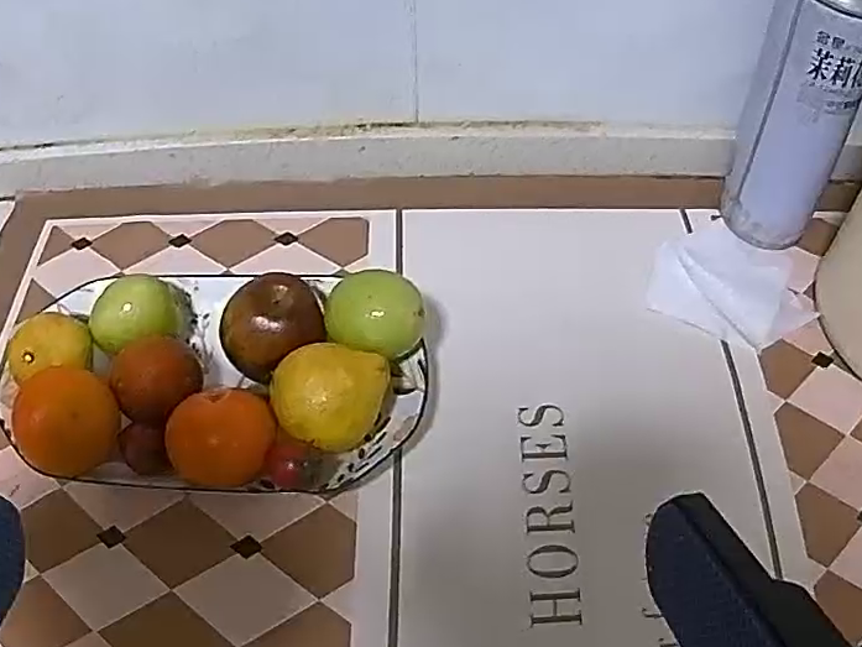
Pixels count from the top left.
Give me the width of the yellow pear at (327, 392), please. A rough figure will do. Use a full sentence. The breadth of the yellow pear at (327, 392) is about 61mm.
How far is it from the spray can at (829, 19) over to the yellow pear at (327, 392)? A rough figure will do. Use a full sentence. The yellow pear at (327, 392) lies at a distance from the spray can at (829, 19) of about 378mm.
